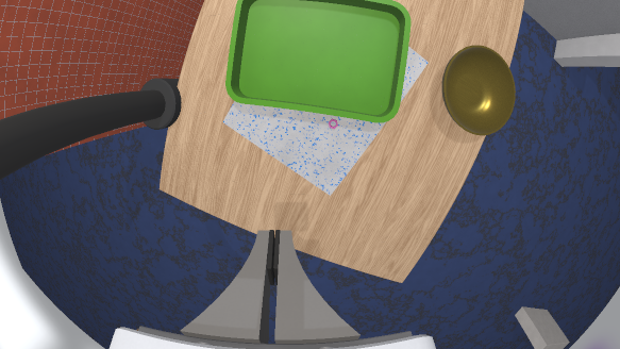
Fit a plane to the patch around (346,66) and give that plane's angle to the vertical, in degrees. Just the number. 90
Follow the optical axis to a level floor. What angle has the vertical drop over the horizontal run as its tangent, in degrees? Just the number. 71
